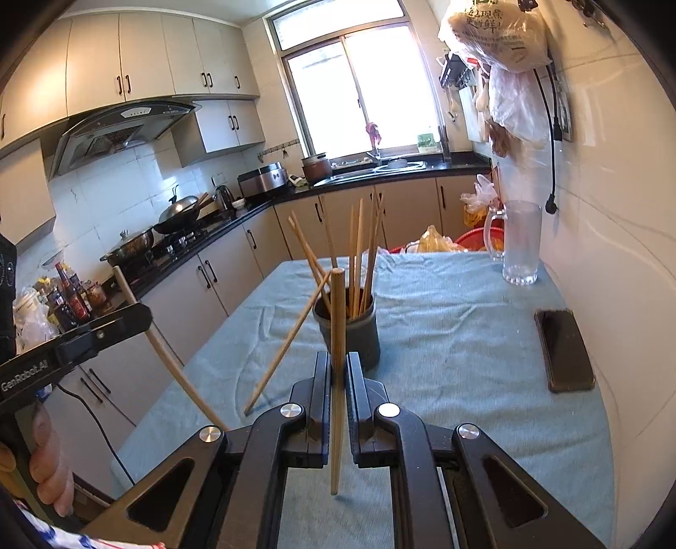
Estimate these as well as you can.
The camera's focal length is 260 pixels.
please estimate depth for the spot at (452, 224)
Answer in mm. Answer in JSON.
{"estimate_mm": 1380}
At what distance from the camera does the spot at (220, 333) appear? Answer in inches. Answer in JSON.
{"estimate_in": 20.4}
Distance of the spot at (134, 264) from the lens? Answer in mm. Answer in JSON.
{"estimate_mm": 1026}
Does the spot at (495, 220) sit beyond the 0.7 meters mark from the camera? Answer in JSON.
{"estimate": true}
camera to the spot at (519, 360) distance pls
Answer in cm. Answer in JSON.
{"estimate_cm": 28.3}
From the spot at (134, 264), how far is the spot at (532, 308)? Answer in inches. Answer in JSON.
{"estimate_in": 59.6}
